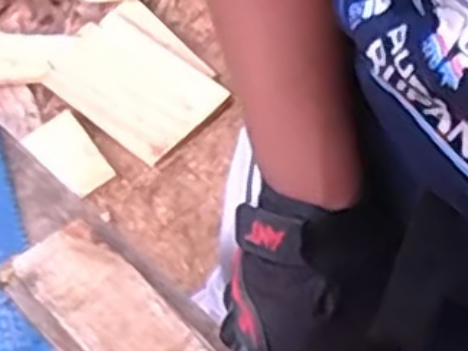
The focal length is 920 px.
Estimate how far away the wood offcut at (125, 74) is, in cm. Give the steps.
Edges: (80, 30), (190, 134)
Physical span: about 28.7 cm
Span in pixels = sqrt((190 - 80)^2 + (134 - 30)^2) = 151 px
Distance = focal length * physical span / span in pixels = 920 * 28.7 / 151 = 174.9 cm
